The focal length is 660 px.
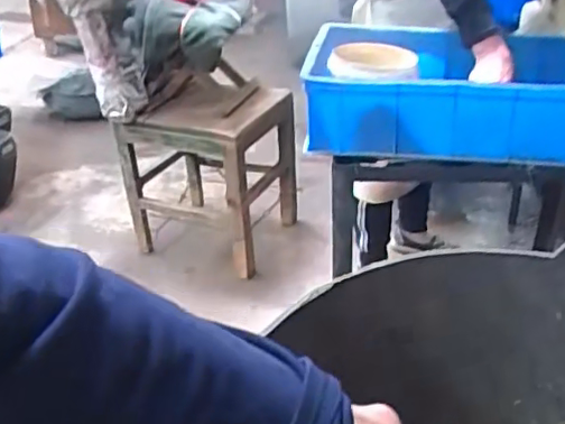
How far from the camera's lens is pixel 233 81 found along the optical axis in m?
2.182

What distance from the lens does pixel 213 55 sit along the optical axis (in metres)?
1.863

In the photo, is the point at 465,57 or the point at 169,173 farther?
the point at 169,173

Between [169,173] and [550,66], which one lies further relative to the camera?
[169,173]

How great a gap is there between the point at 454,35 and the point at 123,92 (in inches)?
43.52

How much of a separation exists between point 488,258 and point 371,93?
2.178 ft

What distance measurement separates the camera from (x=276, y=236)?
2.313 meters

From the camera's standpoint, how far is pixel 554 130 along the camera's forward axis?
1122 mm

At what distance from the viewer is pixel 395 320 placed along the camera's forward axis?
0.498 meters

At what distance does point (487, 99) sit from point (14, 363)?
0.955 m

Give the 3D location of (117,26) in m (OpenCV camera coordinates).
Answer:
(-0.491, -0.552, 1.992)

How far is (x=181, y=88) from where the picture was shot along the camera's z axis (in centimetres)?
217.4

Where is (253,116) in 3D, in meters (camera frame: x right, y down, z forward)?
(-0.088, -0.297, 2.060)

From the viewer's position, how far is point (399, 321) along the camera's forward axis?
0.500 metres

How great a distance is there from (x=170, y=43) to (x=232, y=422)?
1.666m

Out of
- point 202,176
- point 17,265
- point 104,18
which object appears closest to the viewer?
point 17,265

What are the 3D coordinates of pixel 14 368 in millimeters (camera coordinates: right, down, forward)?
(-98, 57, 250)

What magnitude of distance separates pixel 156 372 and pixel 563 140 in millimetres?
1035

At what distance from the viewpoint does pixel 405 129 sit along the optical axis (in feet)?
3.812

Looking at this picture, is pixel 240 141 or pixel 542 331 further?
pixel 240 141

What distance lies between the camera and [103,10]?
191.1cm

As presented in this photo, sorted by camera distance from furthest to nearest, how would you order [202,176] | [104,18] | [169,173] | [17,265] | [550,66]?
[169,173] → [202,176] → [104,18] → [550,66] → [17,265]

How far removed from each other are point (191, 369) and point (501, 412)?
33.7cm
